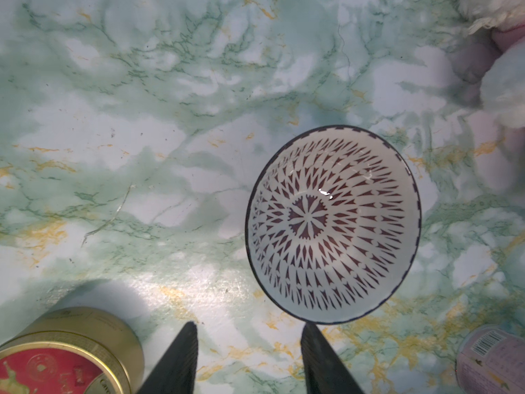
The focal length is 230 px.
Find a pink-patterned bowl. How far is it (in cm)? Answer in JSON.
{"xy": [332, 225], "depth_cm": 19.4}
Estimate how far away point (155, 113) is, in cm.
17.7
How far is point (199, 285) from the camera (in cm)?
19.0
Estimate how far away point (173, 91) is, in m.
0.18
